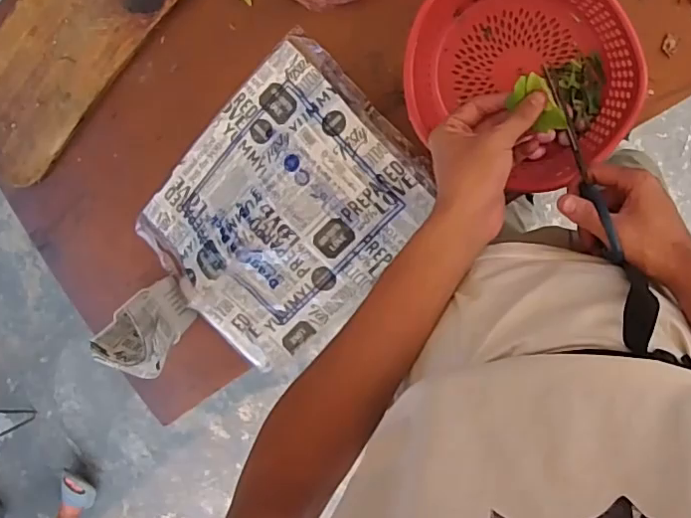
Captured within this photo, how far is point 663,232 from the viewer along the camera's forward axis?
43.6cm

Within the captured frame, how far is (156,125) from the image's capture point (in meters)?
0.698

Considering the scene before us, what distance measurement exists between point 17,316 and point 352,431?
1.705 m

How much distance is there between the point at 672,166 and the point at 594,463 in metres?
1.223

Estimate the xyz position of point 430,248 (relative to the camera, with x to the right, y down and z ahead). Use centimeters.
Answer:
(6.1, -0.8, 43.6)

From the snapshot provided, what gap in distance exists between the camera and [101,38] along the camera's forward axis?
66.0cm

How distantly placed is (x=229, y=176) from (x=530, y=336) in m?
0.425

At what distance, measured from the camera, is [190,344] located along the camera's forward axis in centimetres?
76.2

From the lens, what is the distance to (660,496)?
0.263 metres

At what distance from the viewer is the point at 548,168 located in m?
0.605

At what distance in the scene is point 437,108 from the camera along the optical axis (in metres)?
0.624

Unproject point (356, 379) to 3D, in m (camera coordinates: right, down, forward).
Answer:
(0.006, 0.085, 0.431)

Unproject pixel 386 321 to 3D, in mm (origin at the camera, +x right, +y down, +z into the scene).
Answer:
(29, 45, 433)

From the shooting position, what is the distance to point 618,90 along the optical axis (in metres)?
0.556

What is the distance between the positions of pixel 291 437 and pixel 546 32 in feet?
1.540

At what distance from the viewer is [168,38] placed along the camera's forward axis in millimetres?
668
